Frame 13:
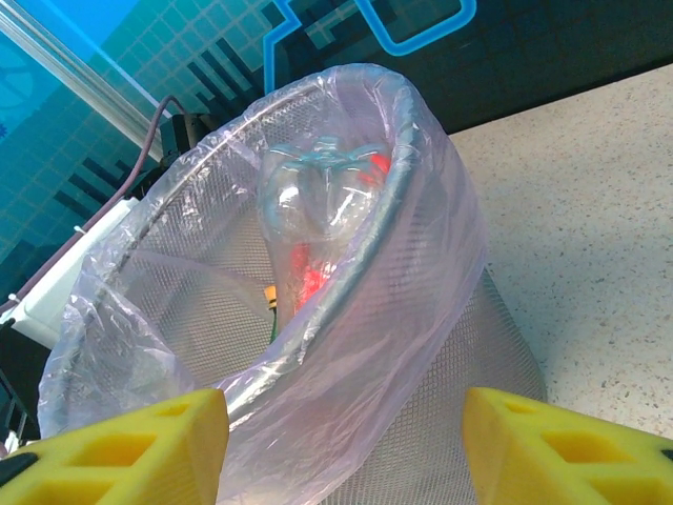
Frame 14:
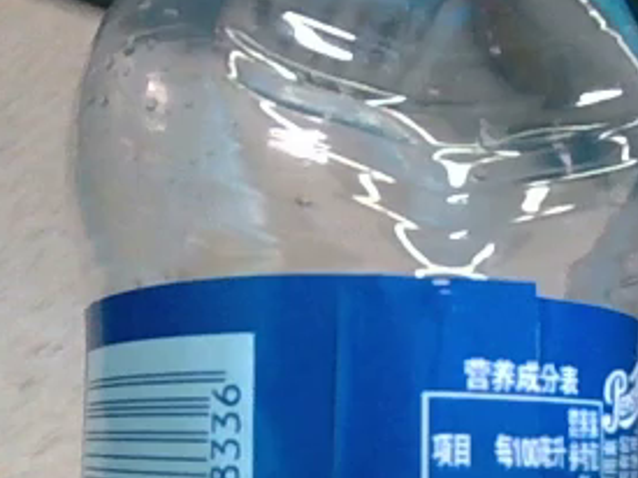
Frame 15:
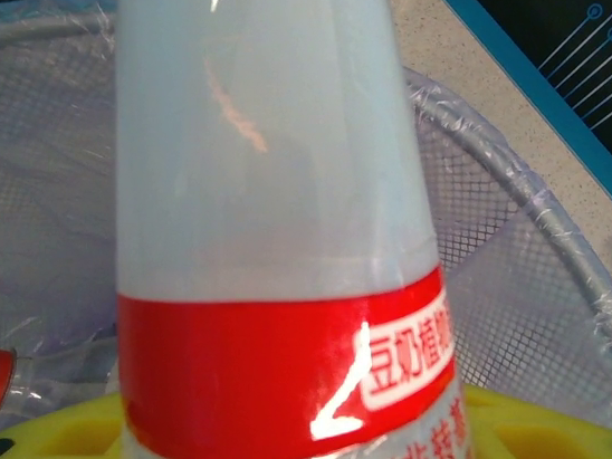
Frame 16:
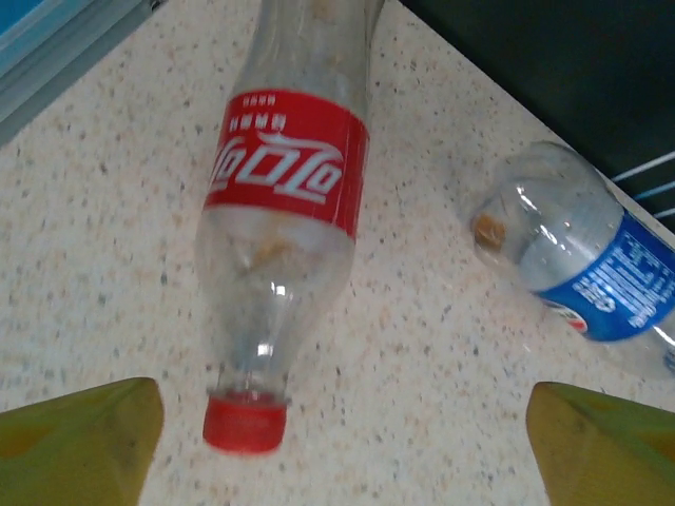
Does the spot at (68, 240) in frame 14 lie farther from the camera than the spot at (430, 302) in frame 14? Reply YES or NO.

YES

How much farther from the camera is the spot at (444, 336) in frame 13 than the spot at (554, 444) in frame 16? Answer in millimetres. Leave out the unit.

100

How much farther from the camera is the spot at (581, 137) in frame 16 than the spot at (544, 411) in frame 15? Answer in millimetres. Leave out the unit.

173

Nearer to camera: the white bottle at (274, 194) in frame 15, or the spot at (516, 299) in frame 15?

white bottle at (274, 194) in frame 15

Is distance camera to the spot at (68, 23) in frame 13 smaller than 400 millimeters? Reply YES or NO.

NO

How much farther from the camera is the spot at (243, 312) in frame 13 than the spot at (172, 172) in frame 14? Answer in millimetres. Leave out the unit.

299

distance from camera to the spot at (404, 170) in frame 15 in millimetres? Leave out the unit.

65

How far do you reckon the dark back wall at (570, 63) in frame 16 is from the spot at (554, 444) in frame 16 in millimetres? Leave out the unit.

206

